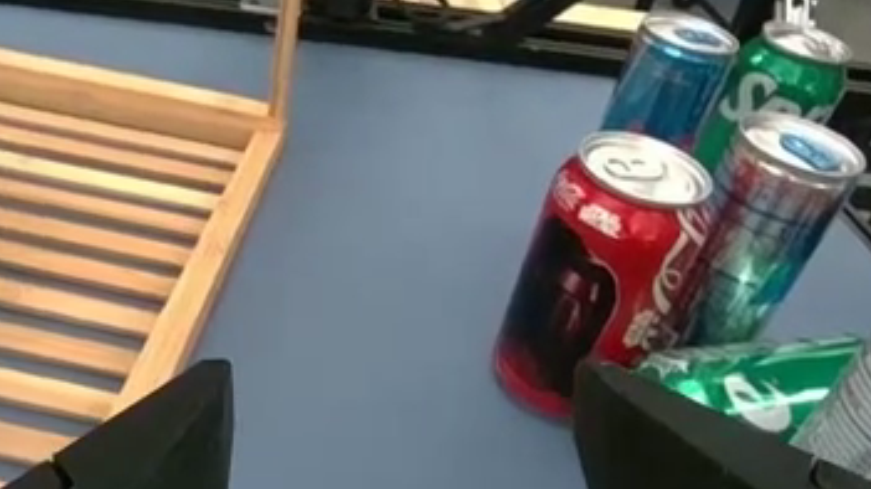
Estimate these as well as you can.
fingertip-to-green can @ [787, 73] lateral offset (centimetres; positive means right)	24.9
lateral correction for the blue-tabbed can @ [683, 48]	right
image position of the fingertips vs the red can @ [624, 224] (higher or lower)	lower
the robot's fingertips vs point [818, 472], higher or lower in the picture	higher
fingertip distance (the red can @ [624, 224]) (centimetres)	23.1
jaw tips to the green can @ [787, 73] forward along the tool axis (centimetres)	36.6
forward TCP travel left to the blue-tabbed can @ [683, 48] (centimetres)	32.7
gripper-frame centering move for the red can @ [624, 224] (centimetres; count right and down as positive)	(10.4, 4.1)
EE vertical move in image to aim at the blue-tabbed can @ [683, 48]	up
